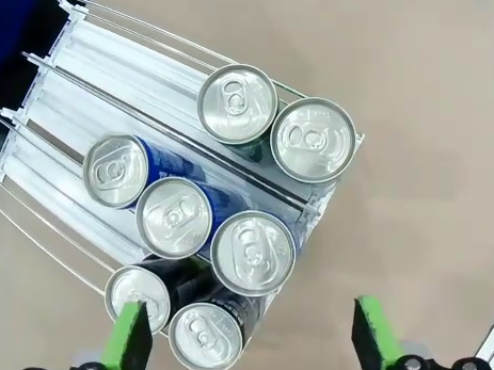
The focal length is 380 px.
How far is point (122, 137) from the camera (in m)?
0.249
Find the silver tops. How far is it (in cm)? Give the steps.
Location: (254, 252)
Endpoints: (210, 253), (295, 253)
Apparent span = 295 - 210 = 85 px
Actual span ~ 5.0 cm
Distance from the camera = focal length * actual span / apparent span = 380 * 5.0 / 85 = 22.4 cm
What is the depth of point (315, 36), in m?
0.371
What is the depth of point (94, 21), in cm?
41.4
